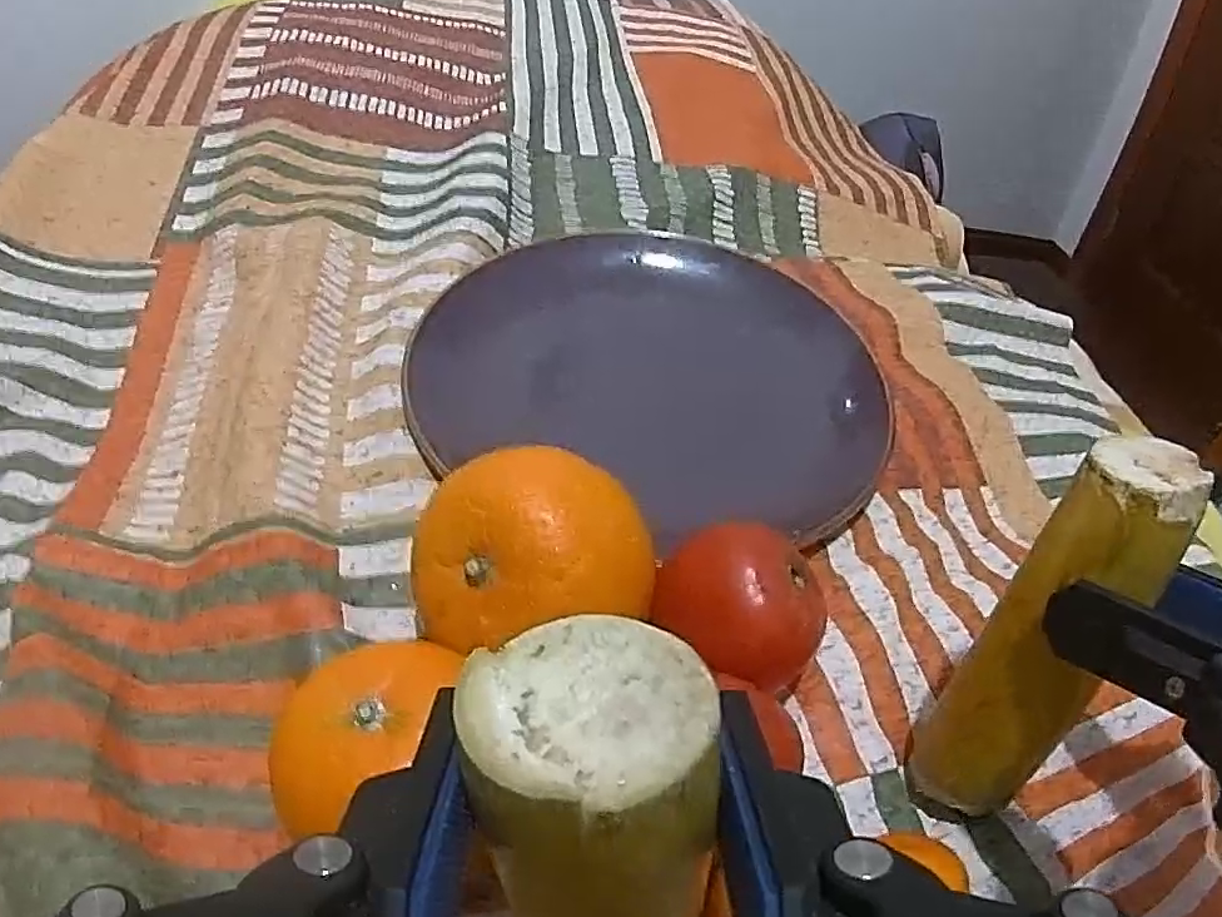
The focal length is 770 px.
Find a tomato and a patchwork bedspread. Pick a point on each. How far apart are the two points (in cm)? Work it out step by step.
Tomato: at (738, 593), depth ≈ 19.8 cm
Patchwork bedspread: at (84, 469), depth ≈ 25.1 cm
Gap across the image ≈ 23.9 cm
Depth gap = 25.1 − 19.8 = 5.3 cm
Straight-line distance = √(gap across the image² + depth gap²) = √(23.9² + 5.3²) = 24.5 cm
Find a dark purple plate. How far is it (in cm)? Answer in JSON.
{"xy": [696, 372], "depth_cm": 32.2}
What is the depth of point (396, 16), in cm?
48.7
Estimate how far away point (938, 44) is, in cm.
138.4
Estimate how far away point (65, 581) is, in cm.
20.6
